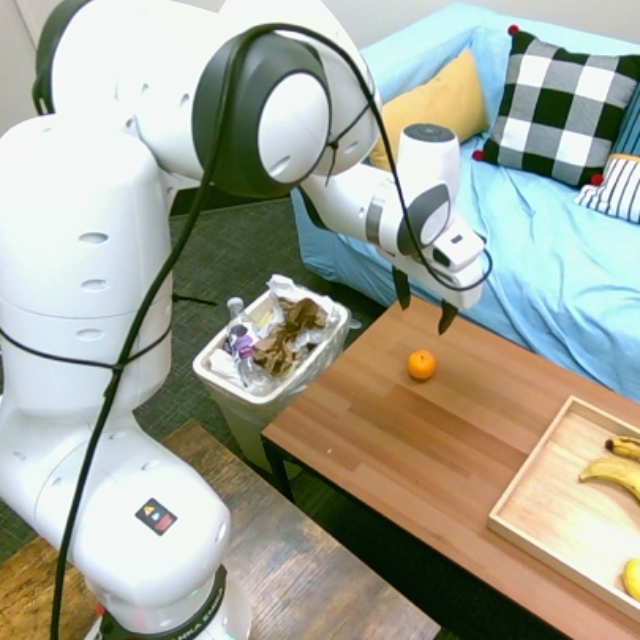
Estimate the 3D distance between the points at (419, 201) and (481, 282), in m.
0.203
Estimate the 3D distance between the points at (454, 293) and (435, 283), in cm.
3.9
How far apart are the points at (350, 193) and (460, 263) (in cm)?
18.9
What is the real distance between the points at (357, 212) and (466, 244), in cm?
18.4
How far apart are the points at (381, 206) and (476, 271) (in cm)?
20.2
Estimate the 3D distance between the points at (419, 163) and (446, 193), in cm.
5.2
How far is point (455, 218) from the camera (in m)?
0.903
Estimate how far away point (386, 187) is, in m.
0.797
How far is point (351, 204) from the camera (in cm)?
80.4
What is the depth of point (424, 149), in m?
0.799
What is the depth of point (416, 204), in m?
0.781
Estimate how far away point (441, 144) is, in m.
0.803
